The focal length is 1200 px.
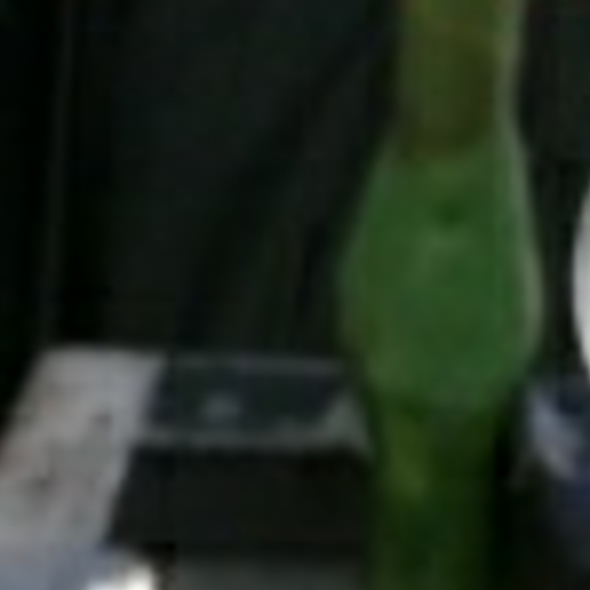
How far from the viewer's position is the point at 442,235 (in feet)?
0.214

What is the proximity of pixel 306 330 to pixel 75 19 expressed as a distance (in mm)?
349

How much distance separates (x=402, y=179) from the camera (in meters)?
0.066

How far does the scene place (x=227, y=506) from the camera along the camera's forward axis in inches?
2.53

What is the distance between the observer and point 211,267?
104.5cm

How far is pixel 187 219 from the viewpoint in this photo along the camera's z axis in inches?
41.52

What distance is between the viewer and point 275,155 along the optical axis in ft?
3.423

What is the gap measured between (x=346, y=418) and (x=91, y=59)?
1.056m

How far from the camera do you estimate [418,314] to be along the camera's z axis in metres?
0.067

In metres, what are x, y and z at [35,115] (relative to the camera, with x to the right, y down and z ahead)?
(-0.220, -0.153, 1.050)

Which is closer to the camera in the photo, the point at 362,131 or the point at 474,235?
the point at 474,235

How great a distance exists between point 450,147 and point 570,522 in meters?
0.020

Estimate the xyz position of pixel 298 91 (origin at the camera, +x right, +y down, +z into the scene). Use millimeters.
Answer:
(4, -176, 1045)

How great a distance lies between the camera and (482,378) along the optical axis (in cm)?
6.8

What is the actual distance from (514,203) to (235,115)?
1002 mm

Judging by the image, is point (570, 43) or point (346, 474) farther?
point (570, 43)

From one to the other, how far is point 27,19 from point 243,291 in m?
0.290

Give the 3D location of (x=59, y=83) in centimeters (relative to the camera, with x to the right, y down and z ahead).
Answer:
(-20.5, -18.5, 107.6)

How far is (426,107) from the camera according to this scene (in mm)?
63

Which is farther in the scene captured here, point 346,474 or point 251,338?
point 251,338
